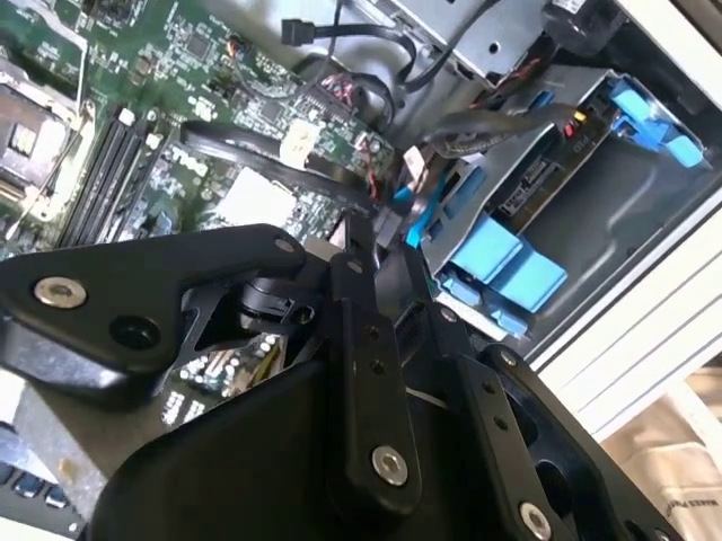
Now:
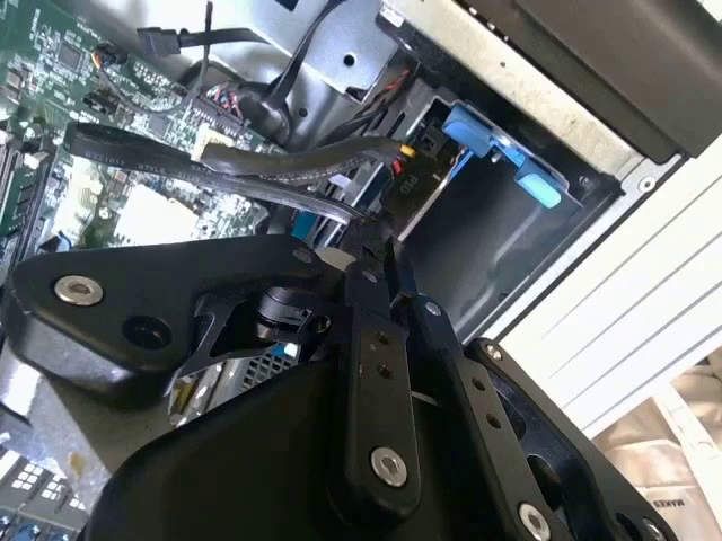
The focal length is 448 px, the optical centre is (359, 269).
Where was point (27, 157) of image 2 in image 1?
[150, 137]
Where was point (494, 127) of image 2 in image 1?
[651, 97]
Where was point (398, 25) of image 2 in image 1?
[574, 11]
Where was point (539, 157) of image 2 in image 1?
[684, 124]
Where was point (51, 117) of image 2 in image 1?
[170, 102]
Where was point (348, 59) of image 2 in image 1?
[492, 47]
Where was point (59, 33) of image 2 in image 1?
[192, 24]
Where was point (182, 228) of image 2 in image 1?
[279, 209]
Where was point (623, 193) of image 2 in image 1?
out of view
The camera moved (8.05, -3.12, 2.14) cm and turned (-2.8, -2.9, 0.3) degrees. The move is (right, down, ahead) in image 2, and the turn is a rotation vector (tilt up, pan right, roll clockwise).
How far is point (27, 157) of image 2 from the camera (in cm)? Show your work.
In image 1: (150, 137)
Lens distortion: small
With the camera's turn undone = (150, 137) rotated by (2.8, 2.9, -0.3) degrees = (173, 117)
Shift in x = 173 - 27 = 146 px
Pixels from centre = 173 - 359 = -186 px
Depth = (focal length · move right - pixels from centre · move ahead) / shift = (448 · 8.05 - (-186) · 2.14) / 146 = (3606.4 - (-398.04)) / 146 = 4004.44 / 146 = 27.4 cm
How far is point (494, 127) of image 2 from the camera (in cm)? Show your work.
In image 1: (651, 97)
Lens distortion: small
With the camera's turn undone = (651, 97) rotated by (2.8, 2.9, -0.3) degrees = (690, 63)
Shift in x = 690 - 494 = 196 px
Pixels from centre = 690 - 359 = 331 px
Depth = (focal length · move right - pixels from centre · move ahead) / shift = (448 · 8.05 - 331 · 2.14) / 196 = (3606.4 - 708.34) / 196 = 2898.06 / 196 = 14.8 cm
